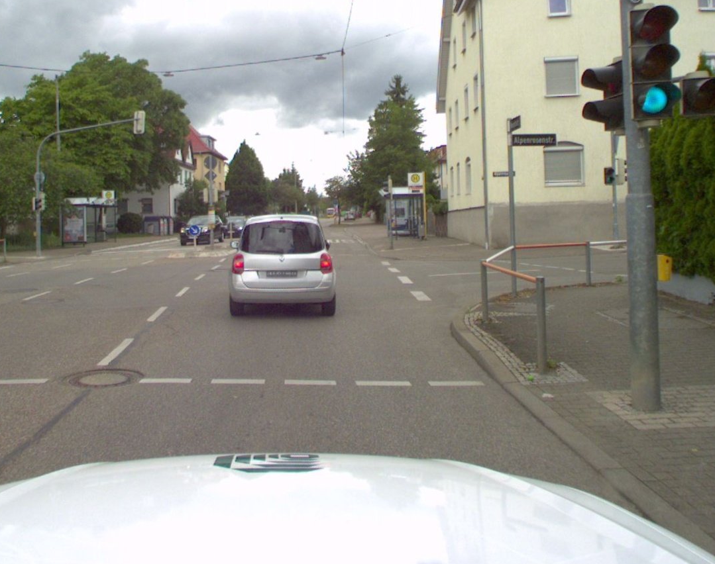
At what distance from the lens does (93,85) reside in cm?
4563

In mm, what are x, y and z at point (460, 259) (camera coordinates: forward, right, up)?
(22454, 3239, 822)

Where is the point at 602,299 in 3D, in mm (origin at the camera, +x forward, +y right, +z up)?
(10892, 3678, -210)

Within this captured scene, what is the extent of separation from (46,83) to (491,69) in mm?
36261

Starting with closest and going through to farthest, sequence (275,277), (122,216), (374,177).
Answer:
1. (275,277)
2. (122,216)
3. (374,177)

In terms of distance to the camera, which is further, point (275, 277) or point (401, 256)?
point (401, 256)

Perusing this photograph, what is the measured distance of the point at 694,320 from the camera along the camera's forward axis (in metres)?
8.94

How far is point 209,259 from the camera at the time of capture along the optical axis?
23111 mm

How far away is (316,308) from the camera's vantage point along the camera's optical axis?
10.2 metres

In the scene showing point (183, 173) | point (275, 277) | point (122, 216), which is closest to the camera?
point (275, 277)

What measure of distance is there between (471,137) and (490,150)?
132 inches

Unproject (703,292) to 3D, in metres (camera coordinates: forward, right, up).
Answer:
(9.98, 4.71, -0.08)

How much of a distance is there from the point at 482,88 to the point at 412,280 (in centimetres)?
1192

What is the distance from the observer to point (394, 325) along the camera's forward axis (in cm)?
937

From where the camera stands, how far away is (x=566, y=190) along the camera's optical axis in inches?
956

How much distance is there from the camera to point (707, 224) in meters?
9.13

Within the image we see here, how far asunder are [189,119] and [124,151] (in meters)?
13.5

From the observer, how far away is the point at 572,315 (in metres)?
9.58

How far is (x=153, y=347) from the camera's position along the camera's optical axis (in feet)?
24.2

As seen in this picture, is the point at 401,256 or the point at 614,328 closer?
the point at 614,328

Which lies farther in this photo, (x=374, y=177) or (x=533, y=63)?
(x=374, y=177)

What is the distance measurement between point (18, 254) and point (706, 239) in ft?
98.0

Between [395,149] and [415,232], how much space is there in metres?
36.3
